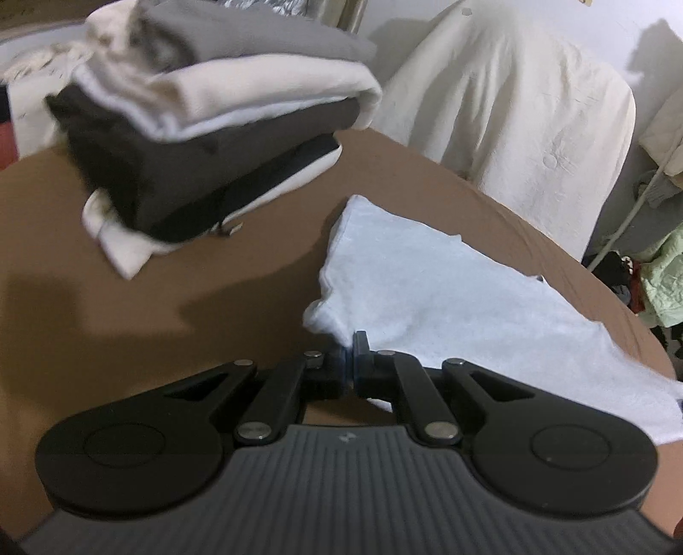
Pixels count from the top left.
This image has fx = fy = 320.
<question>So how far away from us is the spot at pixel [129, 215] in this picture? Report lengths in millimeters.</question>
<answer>209</answer>
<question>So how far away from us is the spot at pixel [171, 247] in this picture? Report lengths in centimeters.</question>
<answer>26.1</answer>
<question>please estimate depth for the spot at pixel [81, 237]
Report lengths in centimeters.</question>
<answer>22.5</answer>
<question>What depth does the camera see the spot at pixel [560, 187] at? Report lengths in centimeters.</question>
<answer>73.1</answer>
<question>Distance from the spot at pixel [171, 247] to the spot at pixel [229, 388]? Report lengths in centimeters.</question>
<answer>22.9</answer>
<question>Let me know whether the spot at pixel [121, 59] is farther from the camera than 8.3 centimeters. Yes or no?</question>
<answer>yes</answer>
